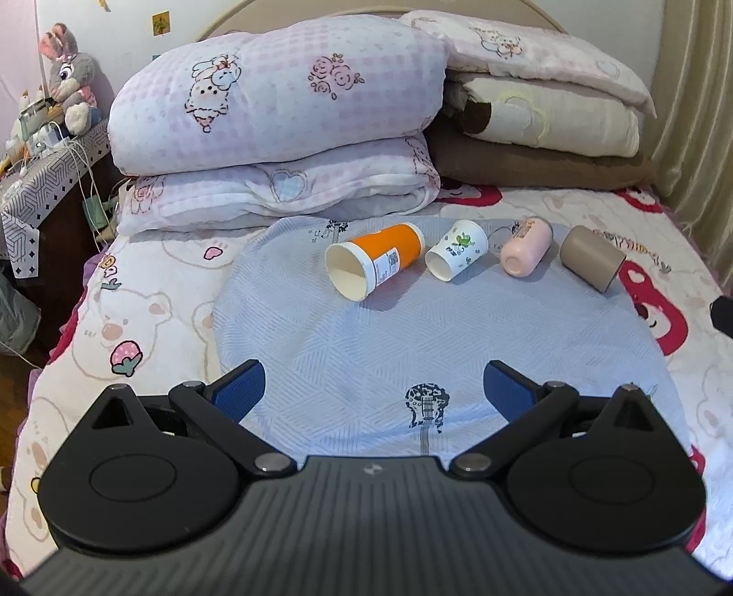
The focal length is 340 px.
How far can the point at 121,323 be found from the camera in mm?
459

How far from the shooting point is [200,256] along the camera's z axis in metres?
0.579

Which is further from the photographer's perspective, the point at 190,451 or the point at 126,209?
the point at 126,209

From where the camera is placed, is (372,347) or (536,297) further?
(536,297)

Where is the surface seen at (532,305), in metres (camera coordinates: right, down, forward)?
(0.238, 0.034, 0.461)

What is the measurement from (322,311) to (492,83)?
0.554 m

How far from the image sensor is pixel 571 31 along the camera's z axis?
77.3 centimetres

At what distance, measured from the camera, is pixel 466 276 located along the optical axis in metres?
0.508

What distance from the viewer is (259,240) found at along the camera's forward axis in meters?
0.572

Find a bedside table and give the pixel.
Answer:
[36, 174]

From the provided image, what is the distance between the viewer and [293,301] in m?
0.480

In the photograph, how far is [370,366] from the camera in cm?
40.4

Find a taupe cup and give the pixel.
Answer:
[591, 257]

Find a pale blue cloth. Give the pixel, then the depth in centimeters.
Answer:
(412, 339), 43.1 centimeters

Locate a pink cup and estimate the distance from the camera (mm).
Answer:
(526, 246), 472 mm

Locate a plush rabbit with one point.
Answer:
(68, 87)

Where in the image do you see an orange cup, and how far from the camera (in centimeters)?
(374, 261), 43.3 centimeters

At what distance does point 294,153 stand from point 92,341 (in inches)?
19.09

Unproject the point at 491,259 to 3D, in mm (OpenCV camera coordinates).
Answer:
(198, -37, 534)

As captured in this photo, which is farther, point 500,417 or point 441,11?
point 441,11

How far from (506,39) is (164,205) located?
770 millimetres

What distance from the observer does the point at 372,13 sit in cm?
75.9

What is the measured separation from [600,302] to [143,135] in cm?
80.9
